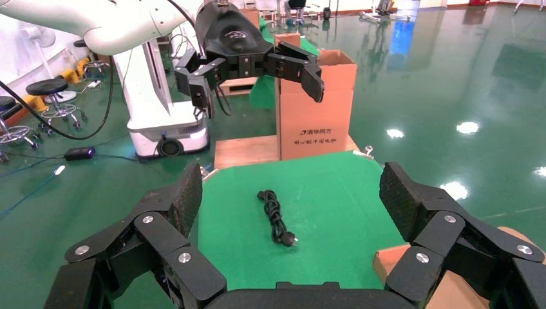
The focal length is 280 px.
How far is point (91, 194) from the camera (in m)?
1.898
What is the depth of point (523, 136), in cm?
204.8
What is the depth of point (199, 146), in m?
2.316
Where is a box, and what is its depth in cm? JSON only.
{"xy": [311, 121], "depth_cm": 159.8}
